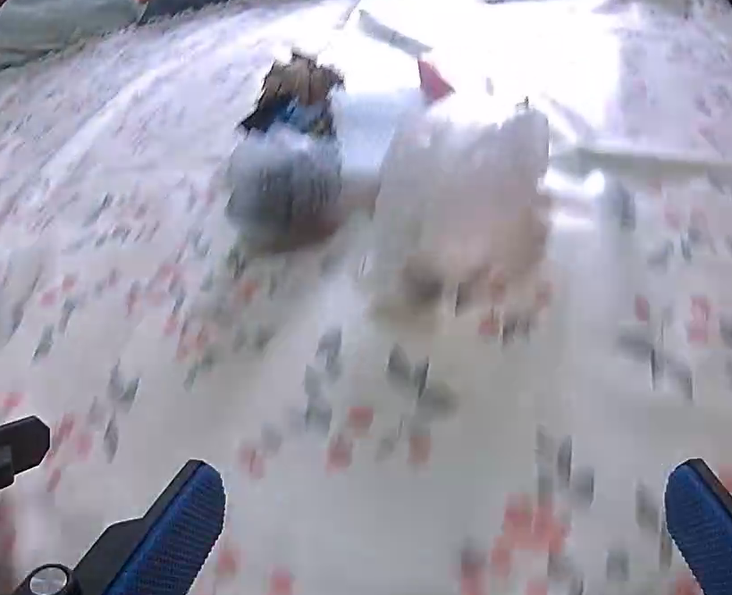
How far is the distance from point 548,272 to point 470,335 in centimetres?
6.3

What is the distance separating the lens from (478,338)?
274mm

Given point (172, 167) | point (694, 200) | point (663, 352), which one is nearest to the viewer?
point (663, 352)

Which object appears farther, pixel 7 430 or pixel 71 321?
pixel 71 321

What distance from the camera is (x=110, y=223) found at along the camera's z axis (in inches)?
16.62

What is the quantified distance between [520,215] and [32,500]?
1.013ft

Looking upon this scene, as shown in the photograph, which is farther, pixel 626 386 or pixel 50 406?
pixel 50 406

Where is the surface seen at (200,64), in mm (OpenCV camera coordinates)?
(-232, -314, 680)

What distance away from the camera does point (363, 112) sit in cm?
41.0

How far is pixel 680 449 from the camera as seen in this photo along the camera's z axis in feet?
0.683

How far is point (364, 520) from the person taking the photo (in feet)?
0.710

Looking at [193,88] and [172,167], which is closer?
[172,167]

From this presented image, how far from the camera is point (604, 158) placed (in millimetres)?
367

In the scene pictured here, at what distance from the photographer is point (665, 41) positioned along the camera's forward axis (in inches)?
21.03

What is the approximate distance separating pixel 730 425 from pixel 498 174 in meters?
0.169

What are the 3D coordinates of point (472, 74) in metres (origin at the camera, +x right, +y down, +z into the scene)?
(0.087, -0.193, 0.440)

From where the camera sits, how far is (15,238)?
44.3 centimetres

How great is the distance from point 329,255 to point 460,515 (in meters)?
0.183

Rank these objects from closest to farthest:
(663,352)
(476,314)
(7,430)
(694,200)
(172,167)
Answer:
1. (7,430)
2. (663,352)
3. (476,314)
4. (694,200)
5. (172,167)

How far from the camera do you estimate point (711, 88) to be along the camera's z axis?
443mm

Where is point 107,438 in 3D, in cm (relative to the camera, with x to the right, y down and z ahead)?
(-14.1, 7.3, 26.7)

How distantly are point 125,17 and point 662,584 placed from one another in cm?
128.4

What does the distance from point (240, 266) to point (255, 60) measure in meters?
0.409
